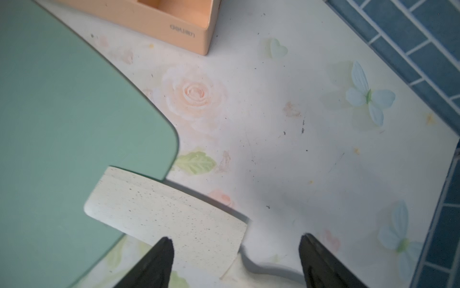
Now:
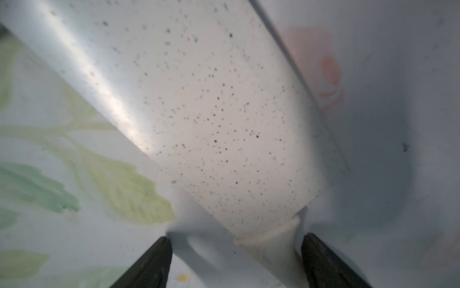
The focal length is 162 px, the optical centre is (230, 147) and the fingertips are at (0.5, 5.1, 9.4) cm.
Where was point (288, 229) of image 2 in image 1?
[237, 260]
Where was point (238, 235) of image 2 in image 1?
[219, 275]
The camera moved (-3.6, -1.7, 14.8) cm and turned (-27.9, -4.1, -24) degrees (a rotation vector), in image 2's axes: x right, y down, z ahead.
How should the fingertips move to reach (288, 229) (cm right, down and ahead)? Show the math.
Match in image 1: (237, 260)
Lens distortion: small, but non-square pixels can throw off triangulation
Estimated depth ≈ 9.6 cm
Right of the camera ≈ 3.5 cm
Down from the camera ≈ 4.6 cm
From the fingertips = (right, down, depth) - fingertips = (3.5, 4.6, 9.6) - (0.5, 5.1, 9.4) = (3.0, -0.5, 0.2) cm
Between the fingers? maybe
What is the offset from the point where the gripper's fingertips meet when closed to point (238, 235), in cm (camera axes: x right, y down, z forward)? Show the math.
Match in image 1: (219, 275)
Lens distortion: small, but non-square pixels can throw off triangulation
Estimated depth ≈ 9.9 cm
Right of the camera ≈ 0.5 cm
Down from the camera ≈ 5.0 cm
From the fingertips = (right, down, depth) - fingertips = (0.5, 5.0, 9.9) - (0.5, 5.1, 9.4) = (0.0, -0.1, 0.5) cm
Between the fingers? yes
